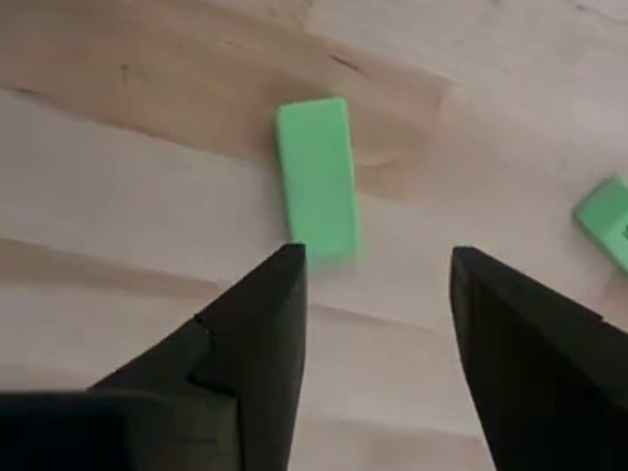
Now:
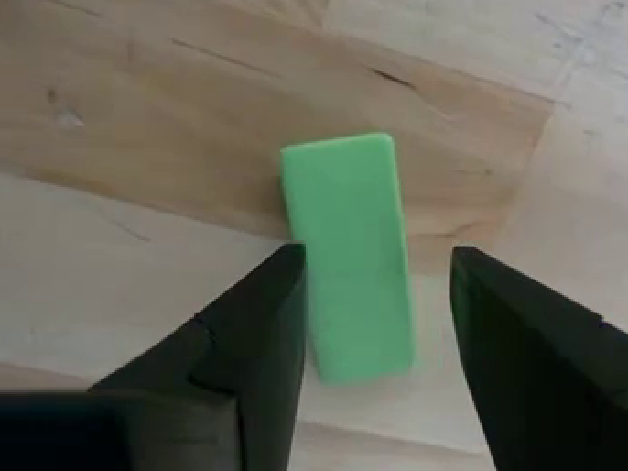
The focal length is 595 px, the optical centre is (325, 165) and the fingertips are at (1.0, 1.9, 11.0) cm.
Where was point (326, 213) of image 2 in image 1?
[303, 151]
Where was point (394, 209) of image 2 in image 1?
[346, 150]
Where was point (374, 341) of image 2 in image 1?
[330, 234]
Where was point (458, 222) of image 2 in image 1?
[388, 158]
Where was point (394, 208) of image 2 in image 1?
[346, 148]
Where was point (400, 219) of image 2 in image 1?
[349, 156]
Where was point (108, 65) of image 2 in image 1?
[165, 50]
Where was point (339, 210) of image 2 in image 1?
[312, 147]
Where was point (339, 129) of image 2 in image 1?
[312, 94]
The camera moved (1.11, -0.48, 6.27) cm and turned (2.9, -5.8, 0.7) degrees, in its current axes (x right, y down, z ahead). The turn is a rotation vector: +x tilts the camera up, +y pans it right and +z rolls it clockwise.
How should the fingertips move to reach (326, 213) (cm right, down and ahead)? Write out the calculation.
Same point in image 1: (303, 151)
Lens distortion: small
Corrected for the turn = (303, 151) rotated by (-2.9, 5.8, -0.7) degrees = (363, 181)
Disparity in x = 363 - 326 = 37 px
Pixels from centre = 363 - 325 = 38 px
Depth = (focal length * move right - pixels from centre * move ahead) / disparity = (595 * 1.11 - 38 * 6.27) / 37 = (660.45 - 238.26) / 37 = 422.19 / 37 = 11.4 cm
Right of the camera = (x - centre x) * depth / focal length = (326 - 325) * 11.4 / 595 = 0.0 cm
Down from the camera = (y - centre y) * depth / focal length = (213 - 165) * 11.4 / 595 = 0.9 cm
From the fingertips = (right, down, depth) - fingertips = (0.0, 0.9, 11.4) - (1.0, 1.9, 11.0) = (-1.0, -1.0, 0.4) cm
Is that point where the fingertips would close? maybe
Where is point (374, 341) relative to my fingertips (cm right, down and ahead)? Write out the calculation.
Same point in image 1: (330, 234)
Lens distortion: small
Corrected for the turn = (330, 234) rotated by (-2.9, 5.8, -0.7) degrees = (392, 265)
Disparity in y = 265 - 341 = -76 px
Pixels from centre = 265 - 165 = 100 px
Depth = (focal length * move down - pixels from centre * move ahead) / disparity = (595 * (-0.48) - 100 * 6.27) / (-76) = (-285.6 - 627) / (-76) = -912.6 / (-76) = 12.0 cm
Right of the camera = (x - centre x) * depth / focal length = (374 - 325) * 12.0 / 595 = 1.0 cm
Down from the camera = (y - centre y) * depth / focal length = (341 - 165) * 12.0 / 595 = 3.5 cm
From the fingertips = (right, down, depth) - fingertips = (1.0, 3.5, 12.0) - (1.0, 1.9, 11.0) = (0.0, 1.6, 1.0) cm
Is that point where the fingertips would close? no
